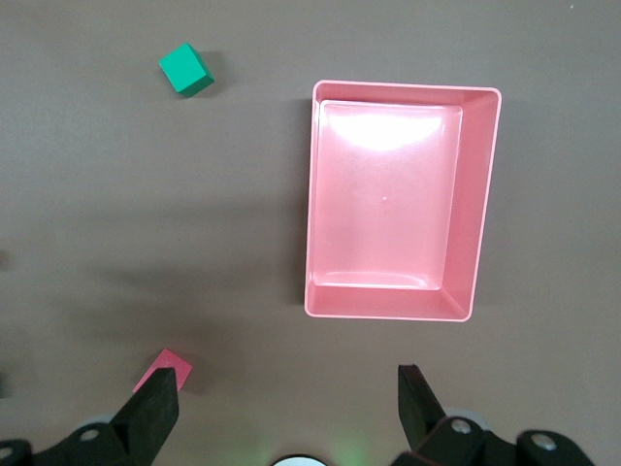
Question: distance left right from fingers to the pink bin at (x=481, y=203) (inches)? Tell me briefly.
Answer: From here, 9.7 inches right.

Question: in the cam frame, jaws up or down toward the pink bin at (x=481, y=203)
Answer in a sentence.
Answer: That's a move up.

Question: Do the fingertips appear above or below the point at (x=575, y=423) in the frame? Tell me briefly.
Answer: In the frame, the fingertips are above the point at (x=575, y=423).

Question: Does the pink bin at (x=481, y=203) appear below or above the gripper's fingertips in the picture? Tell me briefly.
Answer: In the picture, the pink bin at (x=481, y=203) is above the gripper's fingertips.

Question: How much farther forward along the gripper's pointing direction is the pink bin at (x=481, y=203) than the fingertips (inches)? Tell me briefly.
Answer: 14.1 inches in the pointing direction.

